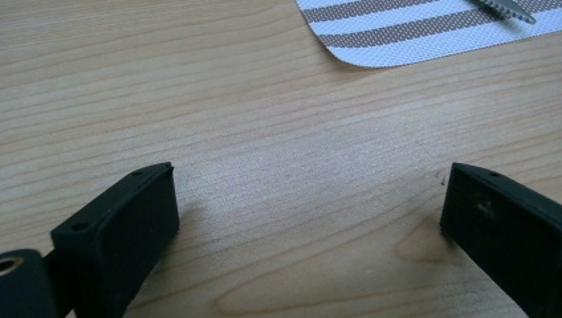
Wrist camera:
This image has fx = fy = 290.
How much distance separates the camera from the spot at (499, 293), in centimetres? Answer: 8.9 centimetres
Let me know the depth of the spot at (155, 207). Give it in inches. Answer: 3.0 inches
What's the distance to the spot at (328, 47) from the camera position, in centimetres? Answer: 13.0 centimetres
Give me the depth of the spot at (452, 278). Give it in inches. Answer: 3.6 inches
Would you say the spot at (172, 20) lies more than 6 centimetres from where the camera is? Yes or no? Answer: yes
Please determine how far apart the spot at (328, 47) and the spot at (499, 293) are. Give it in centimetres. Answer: 11.2 centimetres
